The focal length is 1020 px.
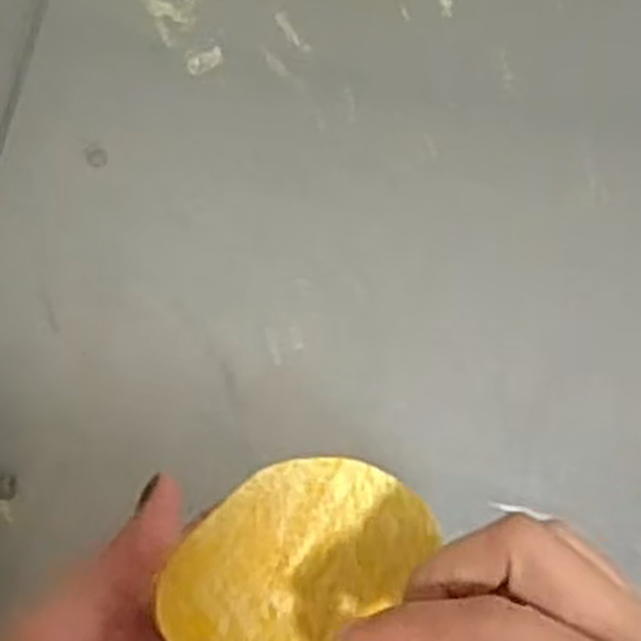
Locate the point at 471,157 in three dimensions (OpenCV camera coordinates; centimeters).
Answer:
(8.2, -8.8, 55.3)

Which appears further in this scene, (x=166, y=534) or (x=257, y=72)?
(x=257, y=72)

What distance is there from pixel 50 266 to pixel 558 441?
10.61 inches

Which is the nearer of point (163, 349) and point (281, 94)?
point (163, 349)

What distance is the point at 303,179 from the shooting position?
1.770ft

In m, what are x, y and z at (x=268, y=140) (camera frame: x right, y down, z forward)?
(-0.028, -0.097, 0.545)

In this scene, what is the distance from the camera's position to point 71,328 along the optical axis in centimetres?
50.3

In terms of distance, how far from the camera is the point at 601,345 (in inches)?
20.60

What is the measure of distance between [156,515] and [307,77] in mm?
329

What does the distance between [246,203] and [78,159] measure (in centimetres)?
9.1

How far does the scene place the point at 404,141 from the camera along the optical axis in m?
0.551

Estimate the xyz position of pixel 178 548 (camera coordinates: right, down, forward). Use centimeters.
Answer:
(-4.3, 6.9, 30.5)

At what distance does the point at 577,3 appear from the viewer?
1.955 ft

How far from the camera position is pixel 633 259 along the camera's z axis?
54.5cm

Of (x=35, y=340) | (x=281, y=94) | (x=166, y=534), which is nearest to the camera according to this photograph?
(x=166, y=534)

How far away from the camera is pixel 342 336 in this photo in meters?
0.516

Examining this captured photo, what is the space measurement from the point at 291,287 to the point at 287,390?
0.053 metres

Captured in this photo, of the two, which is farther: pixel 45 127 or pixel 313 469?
pixel 45 127

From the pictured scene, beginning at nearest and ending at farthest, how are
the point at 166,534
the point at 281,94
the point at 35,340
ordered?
the point at 166,534, the point at 35,340, the point at 281,94

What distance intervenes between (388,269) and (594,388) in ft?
0.391

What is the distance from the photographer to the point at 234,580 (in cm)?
30.8

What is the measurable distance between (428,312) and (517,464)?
8.7cm

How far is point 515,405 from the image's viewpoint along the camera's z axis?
51.6 cm
